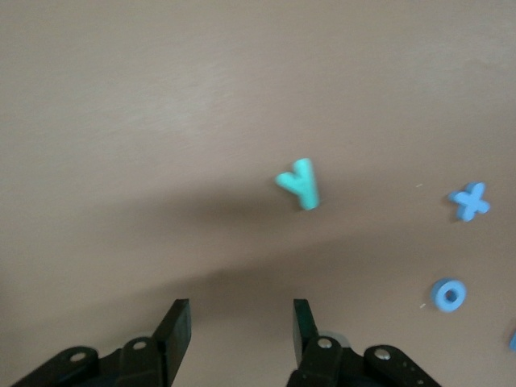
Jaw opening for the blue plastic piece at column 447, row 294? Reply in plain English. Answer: The span of the blue plastic piece at column 447, row 294 from edge to edge is 2.7cm.
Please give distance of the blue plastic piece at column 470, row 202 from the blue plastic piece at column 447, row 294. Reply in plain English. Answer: The Euclidean distance from the blue plastic piece at column 470, row 202 to the blue plastic piece at column 447, row 294 measures 7.6cm.
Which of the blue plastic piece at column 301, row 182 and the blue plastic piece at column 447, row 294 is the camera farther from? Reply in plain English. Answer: In this photo, of the blue plastic piece at column 301, row 182 and the blue plastic piece at column 447, row 294, the more distant one is the blue plastic piece at column 447, row 294.
